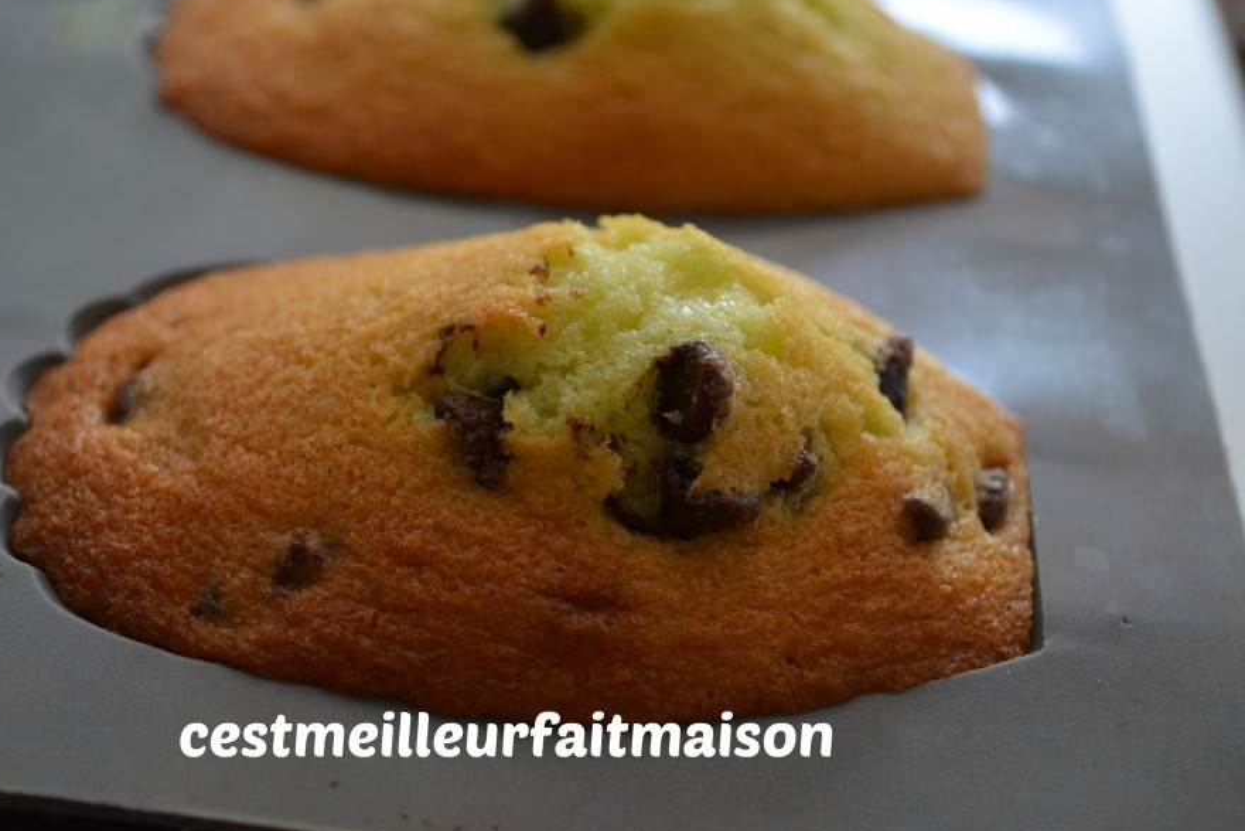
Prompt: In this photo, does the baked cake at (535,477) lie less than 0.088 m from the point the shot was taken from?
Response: No

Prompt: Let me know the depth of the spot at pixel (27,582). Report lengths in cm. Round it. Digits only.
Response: 16

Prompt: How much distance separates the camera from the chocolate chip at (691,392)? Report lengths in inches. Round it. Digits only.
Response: 6

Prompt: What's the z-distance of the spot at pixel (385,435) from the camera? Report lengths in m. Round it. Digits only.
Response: 0.16

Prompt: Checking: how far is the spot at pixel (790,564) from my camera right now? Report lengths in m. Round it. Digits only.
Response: 0.16

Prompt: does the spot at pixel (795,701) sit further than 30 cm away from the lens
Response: No

